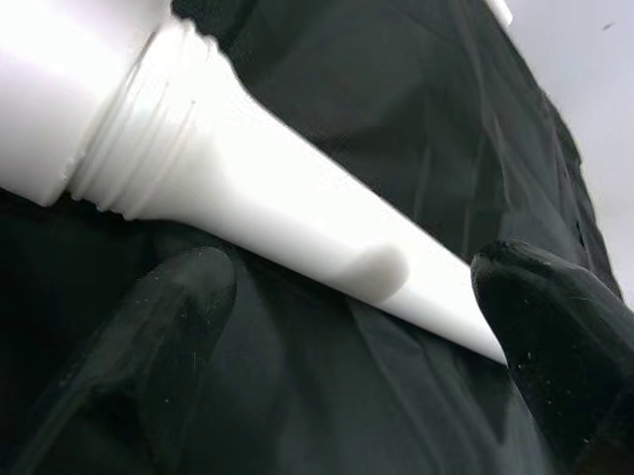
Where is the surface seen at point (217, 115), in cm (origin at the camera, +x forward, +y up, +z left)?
(8.7, 2.7, 2.2)

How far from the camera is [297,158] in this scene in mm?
110

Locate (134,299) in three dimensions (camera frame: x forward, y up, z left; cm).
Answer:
(6.8, -1.0, 3.2)

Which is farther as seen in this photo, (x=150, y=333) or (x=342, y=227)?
(x=342, y=227)

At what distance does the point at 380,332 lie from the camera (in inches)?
6.32

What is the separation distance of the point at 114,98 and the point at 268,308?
79mm

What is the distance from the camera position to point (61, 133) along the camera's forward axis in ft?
0.23

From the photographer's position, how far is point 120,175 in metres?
0.08

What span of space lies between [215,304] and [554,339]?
0.06 m

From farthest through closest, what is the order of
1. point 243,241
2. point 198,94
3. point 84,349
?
1. point 243,241
2. point 198,94
3. point 84,349

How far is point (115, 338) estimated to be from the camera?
6.0 cm

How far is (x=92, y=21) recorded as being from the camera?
68 millimetres

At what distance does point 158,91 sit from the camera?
0.248 feet

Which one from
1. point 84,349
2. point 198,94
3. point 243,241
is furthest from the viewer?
point 243,241

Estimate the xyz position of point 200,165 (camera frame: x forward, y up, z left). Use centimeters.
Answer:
(8.8, 1.6, 2.6)

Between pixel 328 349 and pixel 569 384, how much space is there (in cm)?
8.6

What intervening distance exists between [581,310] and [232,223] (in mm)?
80

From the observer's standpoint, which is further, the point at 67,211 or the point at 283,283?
the point at 283,283

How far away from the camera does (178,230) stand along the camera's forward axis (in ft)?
0.35

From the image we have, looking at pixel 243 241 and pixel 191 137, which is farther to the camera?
pixel 243 241

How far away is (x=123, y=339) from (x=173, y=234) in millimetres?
51

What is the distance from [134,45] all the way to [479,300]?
91 millimetres

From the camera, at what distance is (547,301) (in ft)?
0.23
